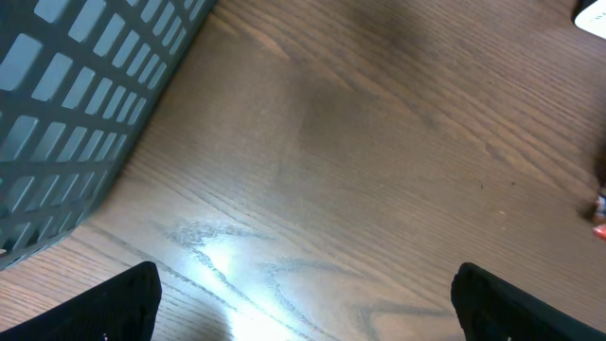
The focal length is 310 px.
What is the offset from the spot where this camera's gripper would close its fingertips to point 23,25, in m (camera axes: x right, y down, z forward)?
(-0.119, -0.096, 0.034)

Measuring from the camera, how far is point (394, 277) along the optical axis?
0.343 meters

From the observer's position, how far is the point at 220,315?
33.1 cm

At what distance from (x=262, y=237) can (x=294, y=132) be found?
0.120 m

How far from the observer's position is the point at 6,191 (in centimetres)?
16.8

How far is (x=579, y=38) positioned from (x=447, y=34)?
0.160m

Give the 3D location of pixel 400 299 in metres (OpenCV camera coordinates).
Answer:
(0.106, 0.144, 0.343)

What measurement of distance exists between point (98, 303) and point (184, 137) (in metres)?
0.278

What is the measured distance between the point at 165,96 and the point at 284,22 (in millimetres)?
153

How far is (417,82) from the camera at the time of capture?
1.135 feet

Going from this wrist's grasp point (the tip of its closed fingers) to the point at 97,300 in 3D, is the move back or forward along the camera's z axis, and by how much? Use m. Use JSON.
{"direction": "back", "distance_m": 0.024}

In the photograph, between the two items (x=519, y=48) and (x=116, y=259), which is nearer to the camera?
(x=116, y=259)

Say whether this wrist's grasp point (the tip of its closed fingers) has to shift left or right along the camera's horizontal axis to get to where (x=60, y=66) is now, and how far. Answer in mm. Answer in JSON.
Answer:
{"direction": "left", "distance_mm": 128}

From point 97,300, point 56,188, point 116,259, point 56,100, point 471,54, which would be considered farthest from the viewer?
point 471,54

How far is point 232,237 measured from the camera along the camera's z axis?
332mm

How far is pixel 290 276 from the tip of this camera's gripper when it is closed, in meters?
0.254

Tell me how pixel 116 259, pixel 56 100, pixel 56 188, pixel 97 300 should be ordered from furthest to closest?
1. pixel 116 259
2. pixel 56 188
3. pixel 56 100
4. pixel 97 300

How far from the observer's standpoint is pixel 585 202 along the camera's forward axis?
358 millimetres

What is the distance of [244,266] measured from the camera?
0.333 meters

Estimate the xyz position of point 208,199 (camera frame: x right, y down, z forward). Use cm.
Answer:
(-10.4, 3.0, 33.1)

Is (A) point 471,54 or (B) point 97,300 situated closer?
(B) point 97,300

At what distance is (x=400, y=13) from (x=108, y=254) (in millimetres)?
414

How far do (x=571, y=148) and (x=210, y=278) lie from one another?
0.439 metres

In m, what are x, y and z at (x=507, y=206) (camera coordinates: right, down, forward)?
(0.233, 0.040, 0.352)

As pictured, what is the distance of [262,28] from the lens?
0.336 metres

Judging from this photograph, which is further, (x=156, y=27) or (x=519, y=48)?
(x=519, y=48)

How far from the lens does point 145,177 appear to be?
0.327 meters
